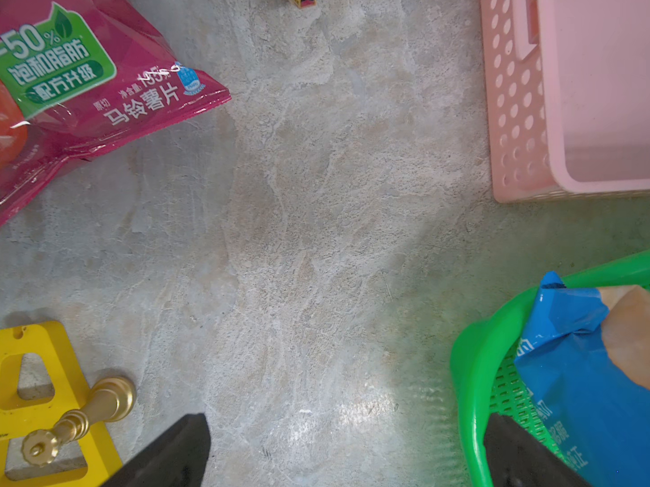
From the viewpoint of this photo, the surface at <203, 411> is 24cm away.
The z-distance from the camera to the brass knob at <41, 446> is 17cm.
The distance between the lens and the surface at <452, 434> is 24cm.
